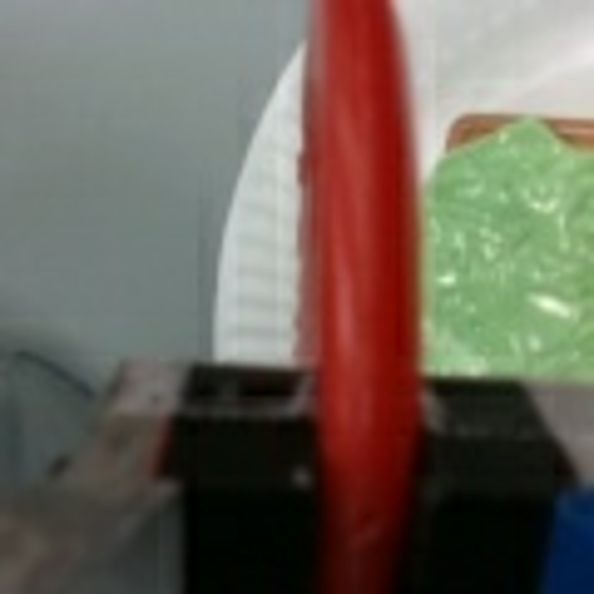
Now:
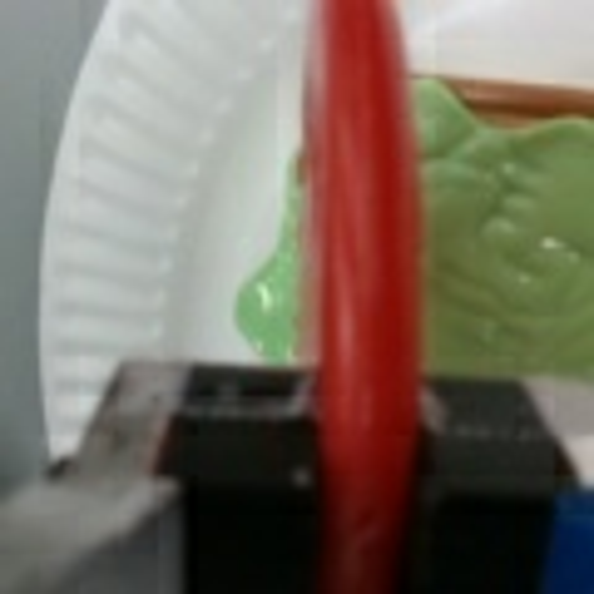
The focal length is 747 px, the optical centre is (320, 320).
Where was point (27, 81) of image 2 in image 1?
[195, 135]
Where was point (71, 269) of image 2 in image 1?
[242, 271]
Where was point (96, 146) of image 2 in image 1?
[267, 177]
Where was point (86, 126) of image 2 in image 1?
[261, 163]
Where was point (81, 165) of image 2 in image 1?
[255, 192]
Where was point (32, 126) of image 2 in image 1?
[197, 169]
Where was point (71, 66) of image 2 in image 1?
[233, 123]
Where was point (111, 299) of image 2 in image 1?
[272, 293]
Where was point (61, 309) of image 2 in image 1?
[233, 302]
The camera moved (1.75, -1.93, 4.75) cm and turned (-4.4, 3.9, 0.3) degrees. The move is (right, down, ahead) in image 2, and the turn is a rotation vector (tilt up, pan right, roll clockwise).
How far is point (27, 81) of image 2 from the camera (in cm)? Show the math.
Match in image 1: (195, 135)
Lens distortion: small
Corrected for the turn = (195, 135) rotated by (4.4, -3.9, -0.3) degrees = (137, 71)
Shift in x = 137 - 27 = 110 px
Pixels from centre = 137 - 320 = -183 px
Depth = (focal length * move right - pixels from centre * move ahead) / shift = (747 * 1.75 - (-183) * 4.75) / 110 = (1307.25 - (-869.25)) / 110 = 2176.5 / 110 = 19.8 cm
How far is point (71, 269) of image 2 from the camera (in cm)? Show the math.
Match in image 1: (242, 271)
Lens distortion: small
Corrected for the turn = (242, 271) rotated by (4.4, -3.9, -0.3) degrees = (189, 213)
Shift in x = 189 - 71 = 118 px
Pixels from centre = 189 - 320 = -131 px
Depth = (focal length * move right - pixels from centre * move ahead) / shift = (747 * 1.75 - (-131) * 4.75) / 118 = (1307.25 - (-622.25)) / 118 = 1929.5 / 118 = 16.4 cm
